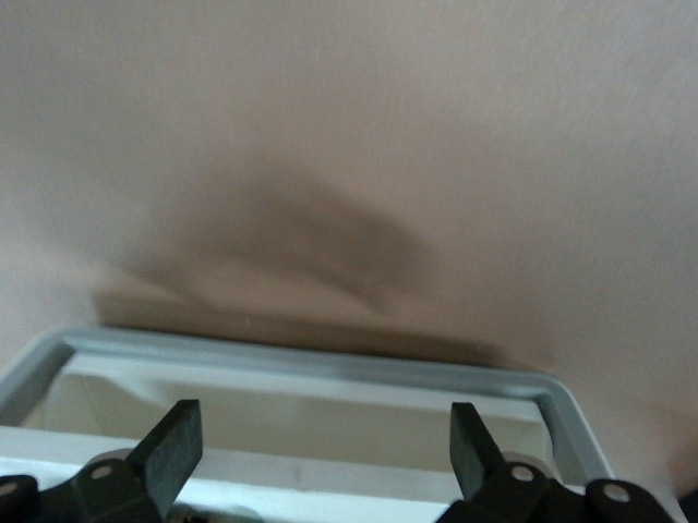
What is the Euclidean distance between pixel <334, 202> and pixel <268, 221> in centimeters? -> distance from pixel <334, 202> to pixel <268, 221> is roughly 3.2 cm
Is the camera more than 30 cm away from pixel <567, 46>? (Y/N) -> N.
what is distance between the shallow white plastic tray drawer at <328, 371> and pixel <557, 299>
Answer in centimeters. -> As the crow flies, the shallow white plastic tray drawer at <328, 371> to pixel <557, 299> is 12.0 cm.
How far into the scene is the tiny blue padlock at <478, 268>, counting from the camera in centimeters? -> I can't see the tiny blue padlock here.
